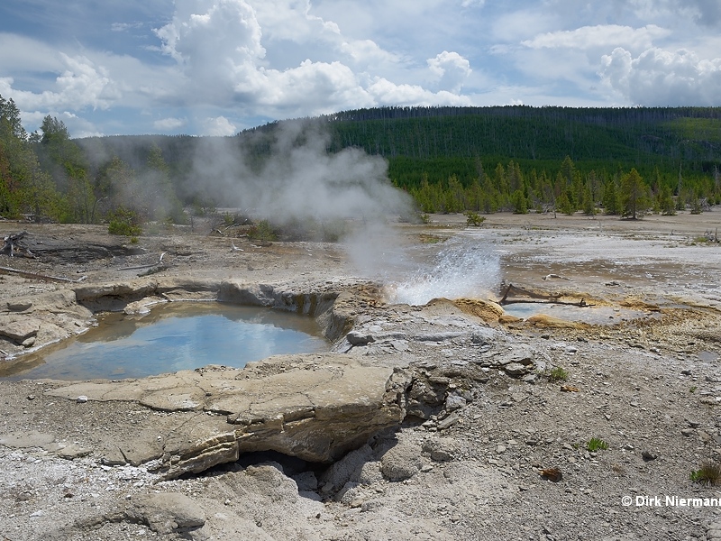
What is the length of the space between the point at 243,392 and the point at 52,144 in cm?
4827

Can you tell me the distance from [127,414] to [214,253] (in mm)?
15134

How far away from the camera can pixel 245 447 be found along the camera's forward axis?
17.6 feet

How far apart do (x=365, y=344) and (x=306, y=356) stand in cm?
104

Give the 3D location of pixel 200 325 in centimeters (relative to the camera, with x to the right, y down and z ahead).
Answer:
(-377, 131, 1195)

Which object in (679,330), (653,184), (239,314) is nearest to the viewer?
(679,330)

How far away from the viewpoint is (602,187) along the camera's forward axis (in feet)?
199

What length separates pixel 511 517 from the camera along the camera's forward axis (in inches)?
180

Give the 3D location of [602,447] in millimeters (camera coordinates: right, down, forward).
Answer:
(2512, 1840, 5334)

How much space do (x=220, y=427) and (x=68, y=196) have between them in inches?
1351

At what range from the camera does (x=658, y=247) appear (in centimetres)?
2268

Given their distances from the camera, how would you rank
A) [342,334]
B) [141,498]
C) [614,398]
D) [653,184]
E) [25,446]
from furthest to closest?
[653,184] > [342,334] > [614,398] > [25,446] > [141,498]

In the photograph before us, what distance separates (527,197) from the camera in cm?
6443

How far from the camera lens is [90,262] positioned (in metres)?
19.0

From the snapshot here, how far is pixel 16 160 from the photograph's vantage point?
36.3 m

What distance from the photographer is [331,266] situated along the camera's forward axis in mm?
17456

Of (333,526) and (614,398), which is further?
(614,398)

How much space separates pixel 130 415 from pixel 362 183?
64.2 feet

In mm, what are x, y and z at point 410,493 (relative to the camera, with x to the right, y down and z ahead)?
(494, 2209, 5058)

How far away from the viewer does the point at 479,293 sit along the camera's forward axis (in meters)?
12.0

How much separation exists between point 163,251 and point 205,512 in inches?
699

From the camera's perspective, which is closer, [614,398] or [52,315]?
[614,398]

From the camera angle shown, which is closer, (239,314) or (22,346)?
(22,346)
